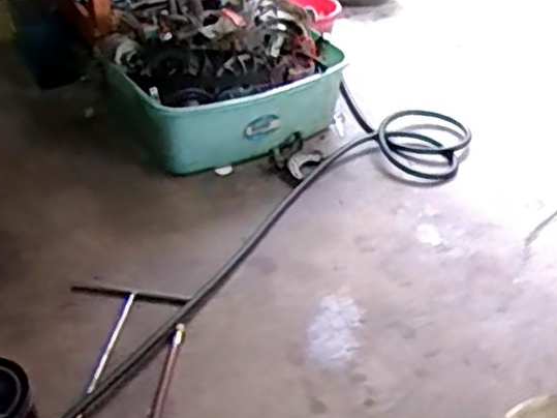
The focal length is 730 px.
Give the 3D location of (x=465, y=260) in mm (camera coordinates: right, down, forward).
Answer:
(333, 91, 1299)

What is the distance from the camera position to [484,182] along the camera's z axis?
1473 millimetres

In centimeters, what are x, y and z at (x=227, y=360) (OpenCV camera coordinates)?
(-7.4, 22.1, 106.4)

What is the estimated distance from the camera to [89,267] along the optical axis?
1218 mm

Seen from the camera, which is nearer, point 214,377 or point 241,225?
point 214,377

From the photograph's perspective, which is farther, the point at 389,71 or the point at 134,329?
the point at 389,71

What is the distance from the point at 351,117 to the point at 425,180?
0.252 m

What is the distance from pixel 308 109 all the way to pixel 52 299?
643 millimetres

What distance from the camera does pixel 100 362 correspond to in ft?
3.431

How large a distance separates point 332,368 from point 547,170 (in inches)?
29.96

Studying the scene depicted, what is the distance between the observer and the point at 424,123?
1.597 metres

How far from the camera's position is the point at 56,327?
1120 millimetres

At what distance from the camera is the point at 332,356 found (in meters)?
1.084

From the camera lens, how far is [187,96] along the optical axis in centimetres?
133.1

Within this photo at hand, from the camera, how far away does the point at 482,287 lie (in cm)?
123.9

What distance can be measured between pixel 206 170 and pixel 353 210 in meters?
0.306

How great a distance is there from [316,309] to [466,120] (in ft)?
2.398

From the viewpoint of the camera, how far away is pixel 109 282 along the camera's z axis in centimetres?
119.1

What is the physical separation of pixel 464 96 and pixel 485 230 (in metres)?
0.585

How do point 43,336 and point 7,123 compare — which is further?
point 7,123

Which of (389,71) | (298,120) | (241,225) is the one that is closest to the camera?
(241,225)

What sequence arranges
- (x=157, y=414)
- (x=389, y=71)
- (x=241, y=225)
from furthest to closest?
(x=389, y=71)
(x=241, y=225)
(x=157, y=414)

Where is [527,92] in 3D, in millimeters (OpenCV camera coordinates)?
(667, -311, 1968)
